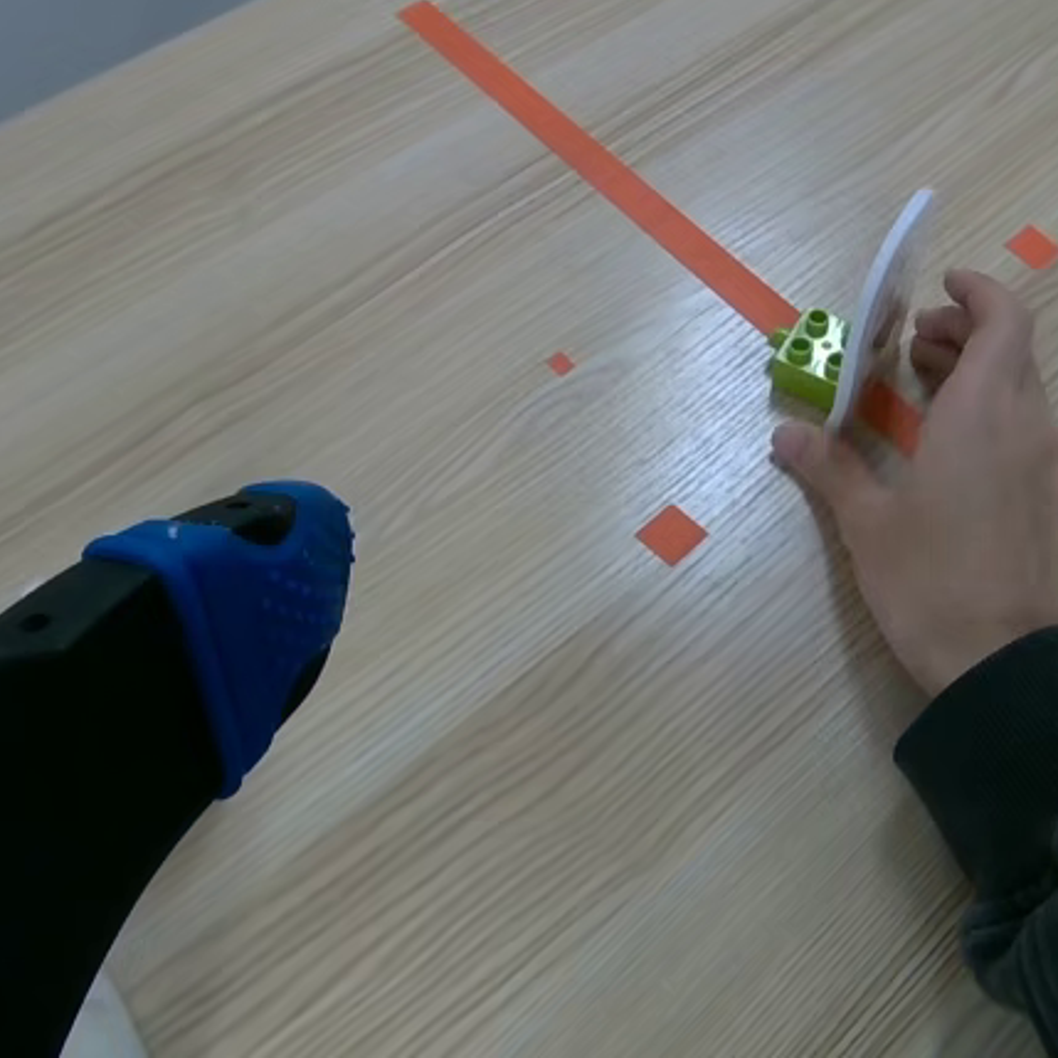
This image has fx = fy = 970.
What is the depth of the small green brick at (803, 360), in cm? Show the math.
True span ≈ 3.6 cm
Edges: (796, 397), (813, 310)
Span in the image = √((813 − 796)² + (397 − 310)²) = 89 px
Distance from the camera = focal length × true span ÷ span in the image = 970 × 3.6 ÷ 89 = 39.2 cm
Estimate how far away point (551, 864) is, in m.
0.31
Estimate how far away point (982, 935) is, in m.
0.26
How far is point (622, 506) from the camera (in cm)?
37.1
